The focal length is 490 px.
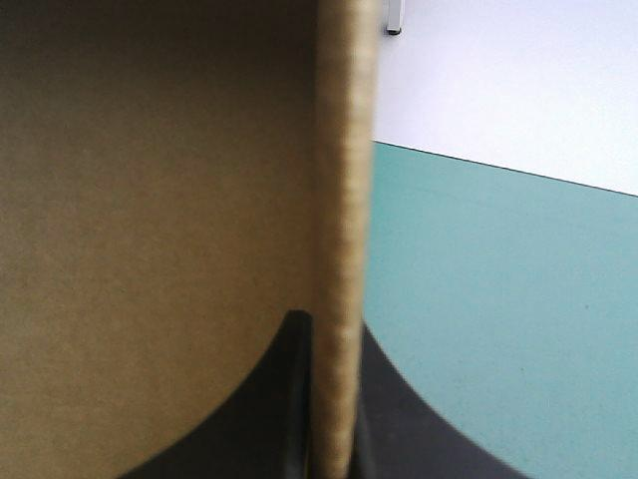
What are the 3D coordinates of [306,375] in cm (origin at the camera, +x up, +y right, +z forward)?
(-2.9, -0.2, 9.0)

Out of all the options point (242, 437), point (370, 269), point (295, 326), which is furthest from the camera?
point (370, 269)

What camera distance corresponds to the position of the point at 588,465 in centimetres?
38.1

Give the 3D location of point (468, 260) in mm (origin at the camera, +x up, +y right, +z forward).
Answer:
(-44, 148, 488)

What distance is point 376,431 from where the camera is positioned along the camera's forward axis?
0.071 m

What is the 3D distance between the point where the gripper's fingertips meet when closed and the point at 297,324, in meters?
0.017

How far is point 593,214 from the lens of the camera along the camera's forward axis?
504 mm

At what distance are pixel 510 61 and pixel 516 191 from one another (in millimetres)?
169

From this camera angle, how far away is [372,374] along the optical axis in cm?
8.9

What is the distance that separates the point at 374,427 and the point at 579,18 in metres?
0.649

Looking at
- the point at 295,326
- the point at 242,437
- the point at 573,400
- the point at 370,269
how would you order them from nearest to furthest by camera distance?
the point at 242,437 → the point at 295,326 → the point at 573,400 → the point at 370,269

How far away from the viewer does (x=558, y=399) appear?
1.344 ft

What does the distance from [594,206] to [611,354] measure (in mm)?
157

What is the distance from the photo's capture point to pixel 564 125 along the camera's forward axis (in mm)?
556

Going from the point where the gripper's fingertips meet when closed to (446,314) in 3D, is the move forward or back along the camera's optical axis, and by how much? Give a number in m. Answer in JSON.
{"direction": "forward", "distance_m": 0.337}

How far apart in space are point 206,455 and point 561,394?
426 millimetres

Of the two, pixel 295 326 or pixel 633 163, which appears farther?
pixel 633 163

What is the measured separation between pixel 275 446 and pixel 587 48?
64.0 cm

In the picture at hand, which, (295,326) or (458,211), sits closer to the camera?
(295,326)

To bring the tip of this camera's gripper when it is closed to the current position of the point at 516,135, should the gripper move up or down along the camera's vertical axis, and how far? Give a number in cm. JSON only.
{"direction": "up", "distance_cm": 12.4}

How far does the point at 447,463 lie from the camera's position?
62 mm

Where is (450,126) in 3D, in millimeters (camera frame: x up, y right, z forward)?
(106, 156, 583)

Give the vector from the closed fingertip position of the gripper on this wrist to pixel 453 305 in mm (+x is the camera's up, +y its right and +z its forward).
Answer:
(-52, 126, 342)

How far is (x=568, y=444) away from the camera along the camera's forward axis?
39.0 centimetres

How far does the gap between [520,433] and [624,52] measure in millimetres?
439

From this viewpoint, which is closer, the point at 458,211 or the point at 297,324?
the point at 297,324

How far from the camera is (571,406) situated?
40.6 cm
